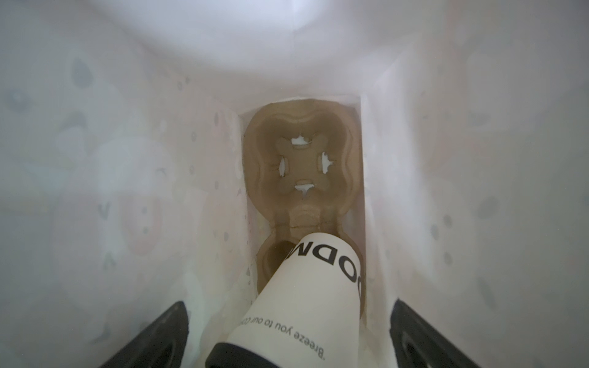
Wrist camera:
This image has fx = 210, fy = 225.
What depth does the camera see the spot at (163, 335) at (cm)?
7.5 centimetres from the camera.
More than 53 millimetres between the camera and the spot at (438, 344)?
yes
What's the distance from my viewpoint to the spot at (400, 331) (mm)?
I'd say 84 millimetres.
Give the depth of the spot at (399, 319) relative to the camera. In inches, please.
Approximately 3.3 inches.
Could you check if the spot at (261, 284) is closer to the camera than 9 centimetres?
no
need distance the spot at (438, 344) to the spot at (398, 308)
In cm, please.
approx 2.2 centimetres
